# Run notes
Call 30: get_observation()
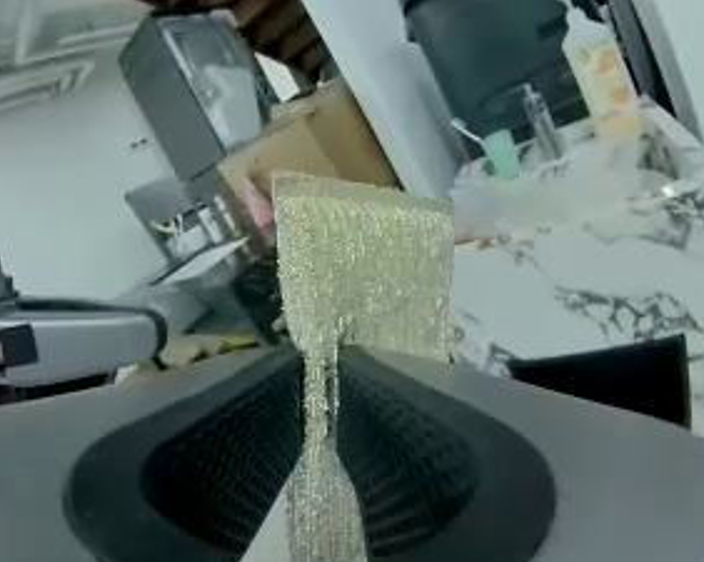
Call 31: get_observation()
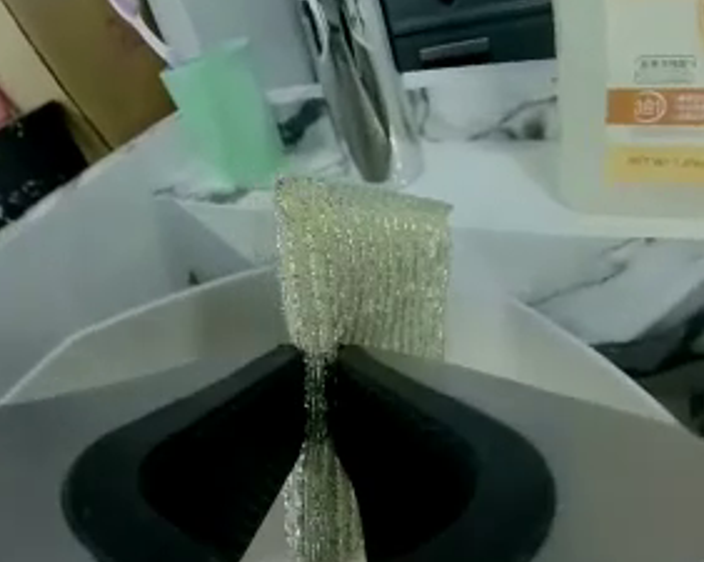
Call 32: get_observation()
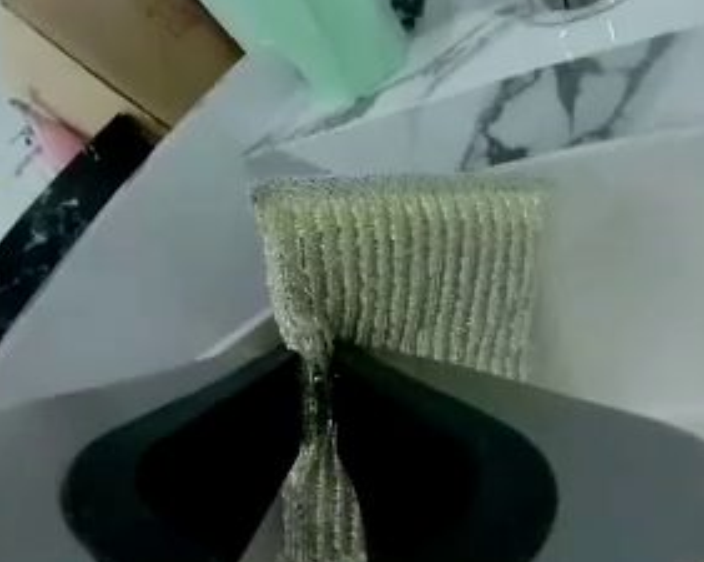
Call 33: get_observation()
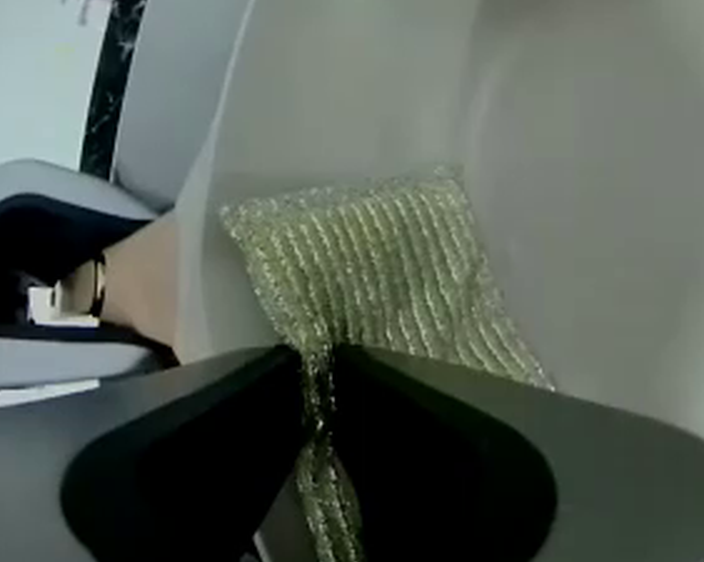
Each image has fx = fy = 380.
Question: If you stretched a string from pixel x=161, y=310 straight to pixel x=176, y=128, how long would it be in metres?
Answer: 0.12

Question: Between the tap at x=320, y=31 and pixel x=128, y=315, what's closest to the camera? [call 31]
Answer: tap at x=320, y=31

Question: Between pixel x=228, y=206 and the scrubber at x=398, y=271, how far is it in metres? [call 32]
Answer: 0.14

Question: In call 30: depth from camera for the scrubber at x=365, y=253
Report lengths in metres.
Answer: 0.12

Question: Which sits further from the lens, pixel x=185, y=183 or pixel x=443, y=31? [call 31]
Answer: pixel x=443, y=31

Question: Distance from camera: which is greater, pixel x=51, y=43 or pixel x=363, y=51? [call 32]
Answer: pixel x=51, y=43

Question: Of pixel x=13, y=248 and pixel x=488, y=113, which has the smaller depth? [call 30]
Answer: pixel x=488, y=113

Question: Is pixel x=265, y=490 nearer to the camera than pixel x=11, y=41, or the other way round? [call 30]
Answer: pixel x=265, y=490

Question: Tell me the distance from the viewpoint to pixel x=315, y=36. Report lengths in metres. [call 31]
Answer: 0.16

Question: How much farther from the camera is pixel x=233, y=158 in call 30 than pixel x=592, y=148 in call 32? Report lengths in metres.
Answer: 1.16

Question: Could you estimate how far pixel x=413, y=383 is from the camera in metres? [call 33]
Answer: 0.09

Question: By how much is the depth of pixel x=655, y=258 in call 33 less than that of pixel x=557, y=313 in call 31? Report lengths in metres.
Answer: 0.07

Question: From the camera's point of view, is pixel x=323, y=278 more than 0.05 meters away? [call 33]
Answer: Yes

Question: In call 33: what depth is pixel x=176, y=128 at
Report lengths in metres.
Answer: 0.19

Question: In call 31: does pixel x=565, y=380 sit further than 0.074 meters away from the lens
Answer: Yes

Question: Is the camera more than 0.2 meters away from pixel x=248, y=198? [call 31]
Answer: Yes

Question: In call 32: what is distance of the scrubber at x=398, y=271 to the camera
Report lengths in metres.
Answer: 0.12

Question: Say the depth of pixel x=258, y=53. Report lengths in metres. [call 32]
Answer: 0.22

